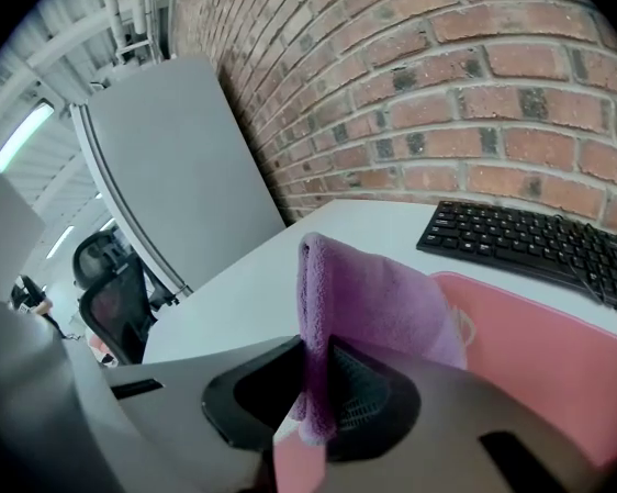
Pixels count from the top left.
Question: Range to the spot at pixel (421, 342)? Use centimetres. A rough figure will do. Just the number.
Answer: 11

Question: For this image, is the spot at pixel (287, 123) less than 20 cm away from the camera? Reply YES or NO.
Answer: NO.

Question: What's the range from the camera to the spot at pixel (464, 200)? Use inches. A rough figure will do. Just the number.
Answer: 8

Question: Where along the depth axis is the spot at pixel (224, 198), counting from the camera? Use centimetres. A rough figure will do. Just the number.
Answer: 58

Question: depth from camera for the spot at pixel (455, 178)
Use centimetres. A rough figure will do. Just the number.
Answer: 21

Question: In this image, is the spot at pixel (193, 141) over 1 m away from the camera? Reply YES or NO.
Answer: NO.

